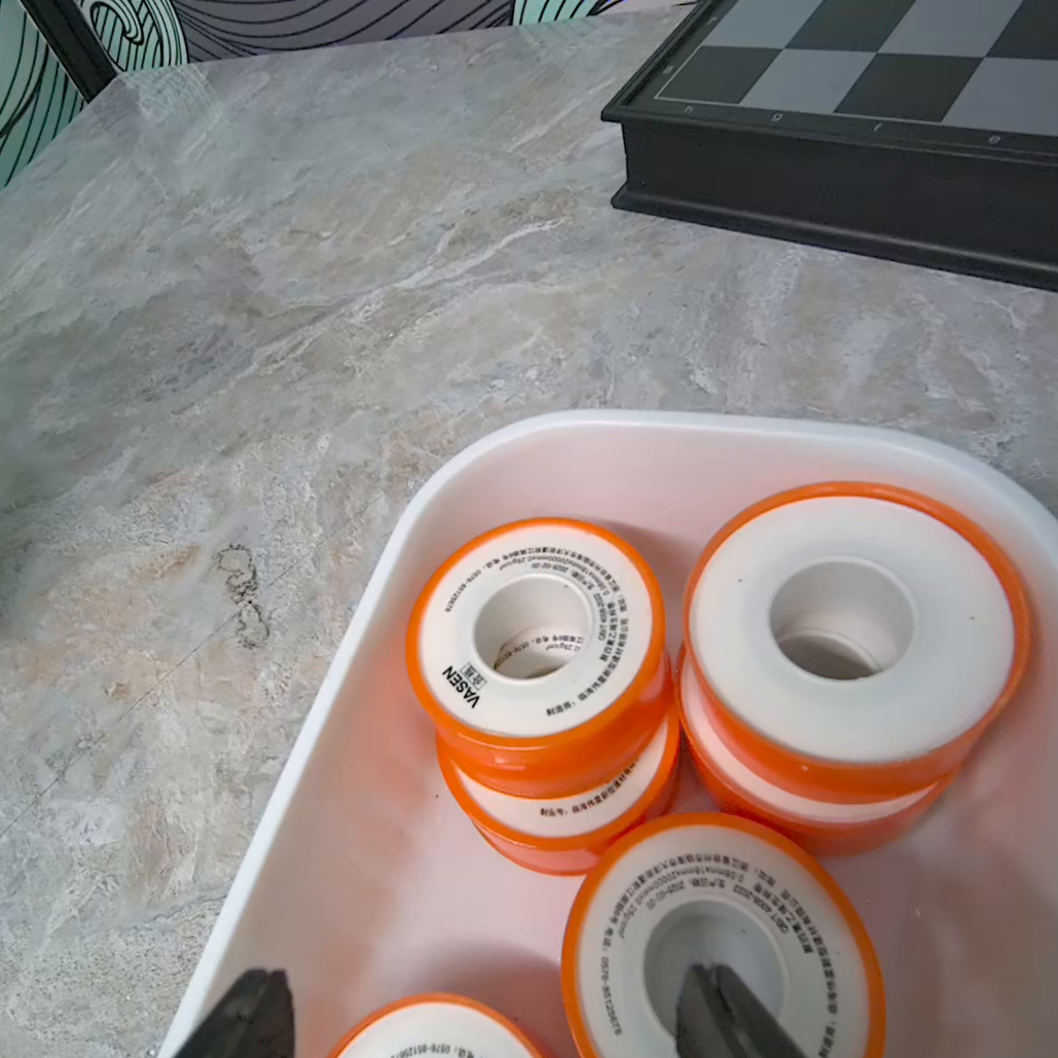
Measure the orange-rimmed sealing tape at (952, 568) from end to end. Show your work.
True span ≈ 7.4 cm
Opposite edges: (815, 484), (911, 791)
Span in pixels = √((911 - 815)² + (791 - 484)²) = 322 px
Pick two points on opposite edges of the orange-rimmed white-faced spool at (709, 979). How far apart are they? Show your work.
True span ≈ 6.9 cm
Opposite edges: (570, 1023), (864, 932)
Span in pixels = √((864 - 570)² + (1023 - 932)²) = 308 px
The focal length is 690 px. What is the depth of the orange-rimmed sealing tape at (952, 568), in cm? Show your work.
Depth = focal length × true span / span in pixels = 690 × 7.4 / 322 = 15.9 cm
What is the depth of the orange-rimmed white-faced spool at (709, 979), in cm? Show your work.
Depth = focal length × true span / span in pixels = 690 × 6.9 / 308 = 15.5 cm
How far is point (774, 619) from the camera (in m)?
0.172
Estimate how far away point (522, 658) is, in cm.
19.7
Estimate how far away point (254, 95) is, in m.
0.543
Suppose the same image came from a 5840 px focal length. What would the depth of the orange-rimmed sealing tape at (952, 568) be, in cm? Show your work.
Depth = focal length × true span / span in pixels = 5840 × 7.4 / 322 = 134.2 cm
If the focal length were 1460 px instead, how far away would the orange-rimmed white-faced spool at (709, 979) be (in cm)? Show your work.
Depth = focal length × true span / span in pixels = 1460 × 6.9 / 308 = 32.7 cm
